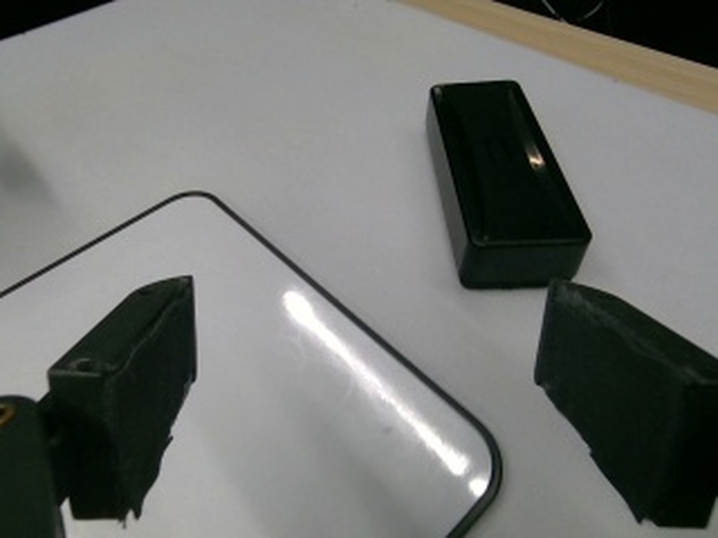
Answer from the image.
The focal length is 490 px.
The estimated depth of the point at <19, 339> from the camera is 0.199 m.
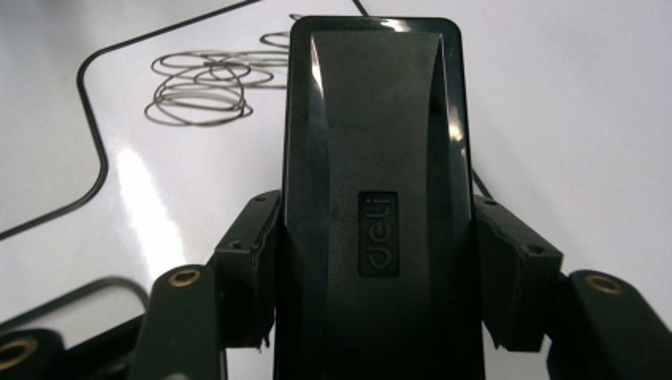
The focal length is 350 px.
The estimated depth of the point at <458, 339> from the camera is 0.071 m.
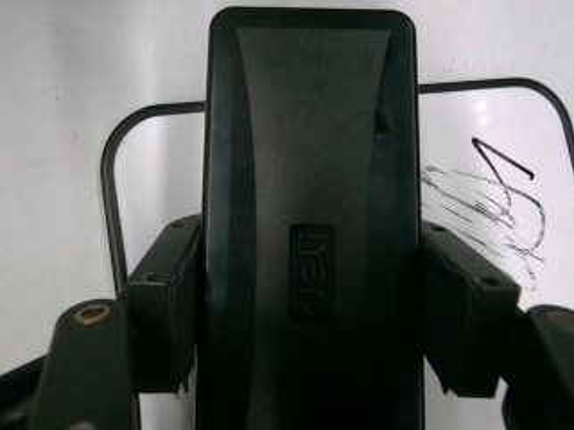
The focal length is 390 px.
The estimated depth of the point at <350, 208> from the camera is 0.079 m.
